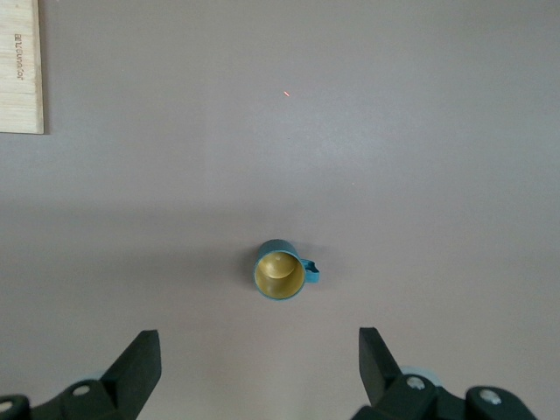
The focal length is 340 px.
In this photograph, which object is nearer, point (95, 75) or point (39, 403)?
point (95, 75)

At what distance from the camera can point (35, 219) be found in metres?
0.594

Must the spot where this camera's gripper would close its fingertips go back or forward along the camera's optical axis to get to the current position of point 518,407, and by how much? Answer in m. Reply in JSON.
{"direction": "back", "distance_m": 0.072}

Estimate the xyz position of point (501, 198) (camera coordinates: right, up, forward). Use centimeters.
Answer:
(40.1, 2.4, 61.3)

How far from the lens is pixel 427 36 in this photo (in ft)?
1.872

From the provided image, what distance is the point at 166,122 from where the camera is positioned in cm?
57.8

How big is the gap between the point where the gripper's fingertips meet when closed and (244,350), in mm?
522

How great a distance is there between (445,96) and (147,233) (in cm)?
57.8

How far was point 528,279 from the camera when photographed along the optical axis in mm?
636

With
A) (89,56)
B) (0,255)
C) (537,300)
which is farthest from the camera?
(537,300)

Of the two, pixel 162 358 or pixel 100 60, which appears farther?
pixel 162 358

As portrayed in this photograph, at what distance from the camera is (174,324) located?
0.628 m

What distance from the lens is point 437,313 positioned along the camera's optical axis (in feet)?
2.101

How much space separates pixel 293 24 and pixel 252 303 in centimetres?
49.2

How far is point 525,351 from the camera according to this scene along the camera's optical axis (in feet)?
2.153

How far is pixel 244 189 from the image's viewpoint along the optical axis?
598mm

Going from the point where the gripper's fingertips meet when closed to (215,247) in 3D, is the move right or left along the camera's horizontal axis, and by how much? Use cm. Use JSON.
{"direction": "left", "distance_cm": 10.9}

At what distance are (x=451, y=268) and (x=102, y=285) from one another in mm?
645

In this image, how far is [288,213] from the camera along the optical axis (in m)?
0.606

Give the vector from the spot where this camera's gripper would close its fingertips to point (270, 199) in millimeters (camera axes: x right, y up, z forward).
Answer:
(-9, 82, 438)

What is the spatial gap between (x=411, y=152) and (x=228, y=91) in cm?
33.6

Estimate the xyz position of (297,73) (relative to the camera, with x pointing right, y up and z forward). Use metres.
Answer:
(0.027, 0.235, 0.573)

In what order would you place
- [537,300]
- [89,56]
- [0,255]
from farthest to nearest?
[537,300]
[0,255]
[89,56]

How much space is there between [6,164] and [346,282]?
0.633 m

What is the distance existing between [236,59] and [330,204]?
29.5 cm

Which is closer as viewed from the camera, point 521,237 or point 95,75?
point 95,75

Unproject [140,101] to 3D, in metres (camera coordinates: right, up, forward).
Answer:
(-0.241, 0.186, 0.572)
